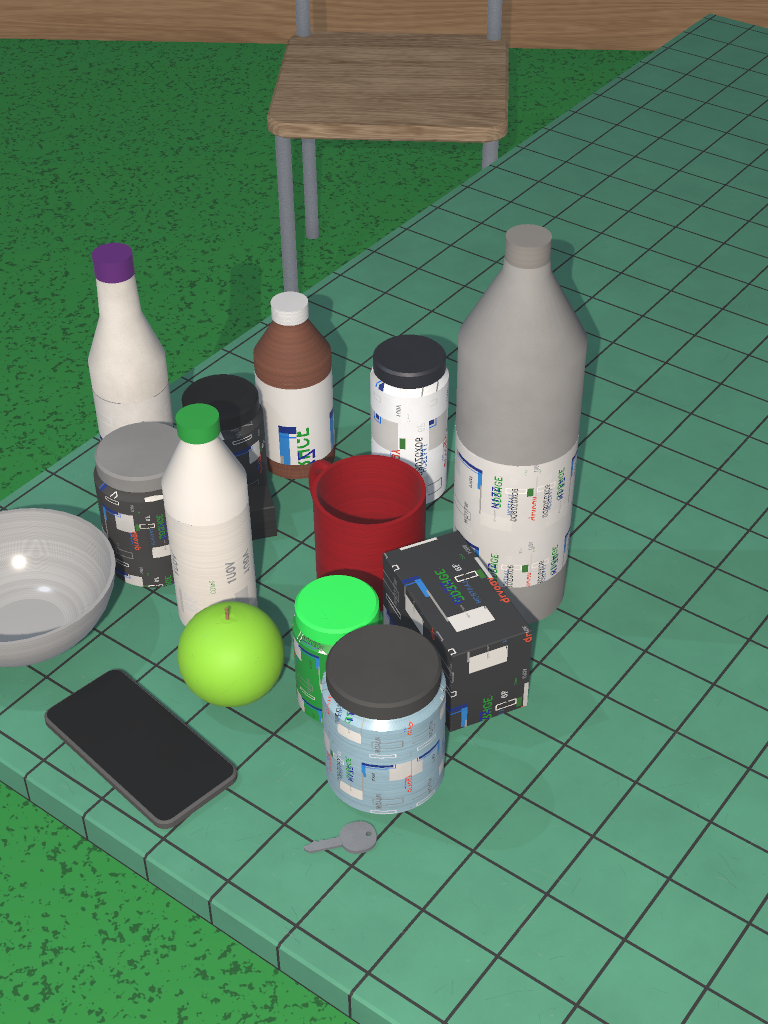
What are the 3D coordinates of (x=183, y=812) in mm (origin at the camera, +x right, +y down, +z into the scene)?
(-133, 200, 1019)

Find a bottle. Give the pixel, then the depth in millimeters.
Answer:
[520, 425], 1038 millimeters

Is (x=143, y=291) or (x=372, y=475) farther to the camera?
(x=143, y=291)

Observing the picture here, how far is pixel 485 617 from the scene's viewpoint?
3.473 feet

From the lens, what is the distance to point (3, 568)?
3.898 ft

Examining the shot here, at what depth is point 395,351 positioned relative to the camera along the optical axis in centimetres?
120.2

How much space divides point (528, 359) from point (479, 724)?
26.4 centimetres

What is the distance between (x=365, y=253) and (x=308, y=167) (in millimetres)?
1732

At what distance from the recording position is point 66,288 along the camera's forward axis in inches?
126.32

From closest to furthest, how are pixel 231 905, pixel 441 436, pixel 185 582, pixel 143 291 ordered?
pixel 231 905 < pixel 185 582 < pixel 441 436 < pixel 143 291

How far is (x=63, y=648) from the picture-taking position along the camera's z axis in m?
1.102

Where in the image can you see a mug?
(364, 502)

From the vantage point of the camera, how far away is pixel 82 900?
6.697 feet

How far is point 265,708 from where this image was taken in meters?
1.099

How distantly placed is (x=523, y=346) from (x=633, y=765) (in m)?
0.299

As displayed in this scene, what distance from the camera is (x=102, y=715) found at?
108.4 cm

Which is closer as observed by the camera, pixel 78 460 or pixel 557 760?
pixel 557 760

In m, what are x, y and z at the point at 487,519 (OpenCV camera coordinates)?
(0.074, 0.005, 1.099)

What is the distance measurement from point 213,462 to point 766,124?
101.3cm
